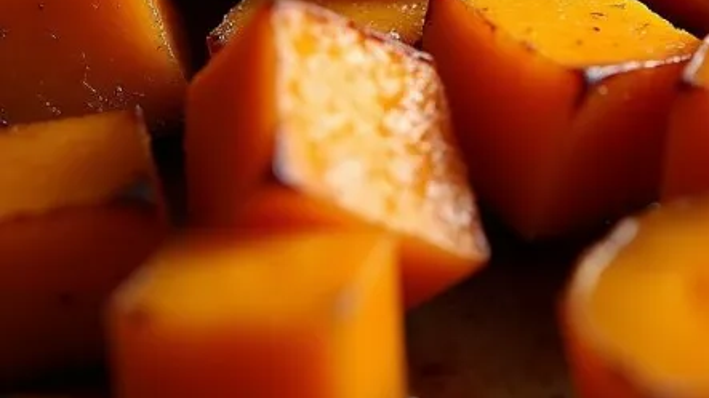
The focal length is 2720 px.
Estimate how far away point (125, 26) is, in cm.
24.6
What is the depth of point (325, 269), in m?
0.207
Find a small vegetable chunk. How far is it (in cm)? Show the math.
Position in the image: (333, 139)
Edges: (212, 63), (487, 245)
Apparent size = √((487 − 212)² + (245 − 63)²) = 330 px
True size ≈ 2.7 cm
Distance from the camera = focal length × true size / apparent size = 2720 × 2.7 / 330 = 22.3 cm
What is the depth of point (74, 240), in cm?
21.9
